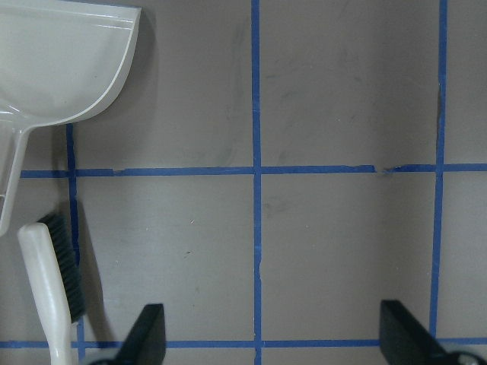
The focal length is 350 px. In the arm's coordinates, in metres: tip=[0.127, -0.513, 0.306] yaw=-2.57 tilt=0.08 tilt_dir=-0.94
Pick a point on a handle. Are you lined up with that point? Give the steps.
Handle: at (34, 237)
Spot straight below the gripper: (257, 221)
Offset right in the picture ≈ -0.262 m
Offset up in the picture ≈ -0.006 m
Picture right, in the arm's axes = (cos(yaw), sin(yaw)) = (cos(-2.57), sin(-2.57)) = (-0.841, -0.541)
Picture up, in the arm's axes = (-sin(yaw), cos(yaw)) = (0.541, -0.841)
Move = offset right × picture right + offset up × picture up = -0.262 × (-0.841, -0.541) + (-0.006) × (0.541, -0.841) = (0.217, 0.147) m
Target = tip + move = (0.127, -0.513) + (0.217, 0.147) = (0.344, -0.366) m
Length of the move = √(0.217² + 0.147²) = 0.262 m
Lined up (within 0.02 m)? 0.262 ≥ 0.02, so no
